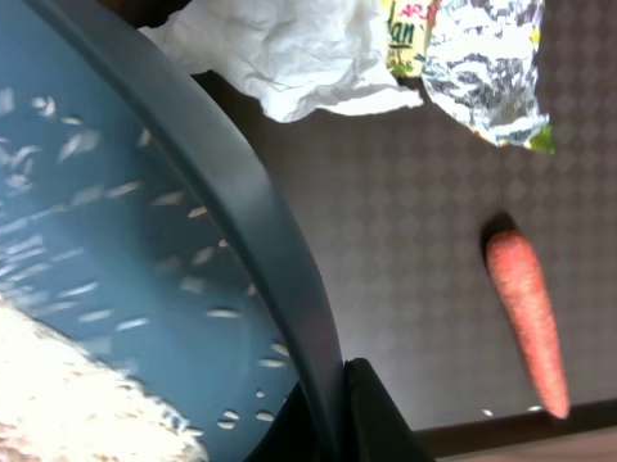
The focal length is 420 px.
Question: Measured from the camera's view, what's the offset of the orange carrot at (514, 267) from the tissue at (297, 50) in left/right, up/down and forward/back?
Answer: right: 4.9 inches / down: 4.4 inches / forward: 1.4 inches

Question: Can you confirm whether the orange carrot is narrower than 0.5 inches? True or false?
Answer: false

